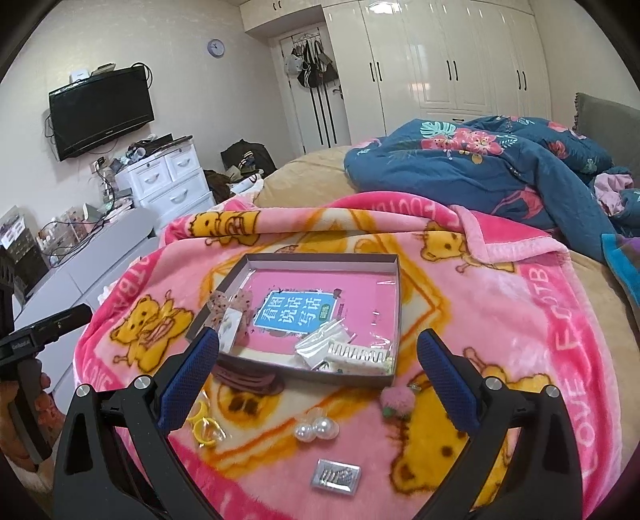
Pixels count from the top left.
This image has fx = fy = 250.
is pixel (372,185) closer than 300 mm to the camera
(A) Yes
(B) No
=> (B) No
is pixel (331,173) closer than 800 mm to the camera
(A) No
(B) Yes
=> (A) No
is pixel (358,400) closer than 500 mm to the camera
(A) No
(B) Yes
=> (B) Yes
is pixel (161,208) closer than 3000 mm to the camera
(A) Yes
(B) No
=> (A) Yes
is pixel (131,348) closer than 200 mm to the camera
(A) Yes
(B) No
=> (B) No
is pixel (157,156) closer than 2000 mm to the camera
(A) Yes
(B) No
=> (A) Yes
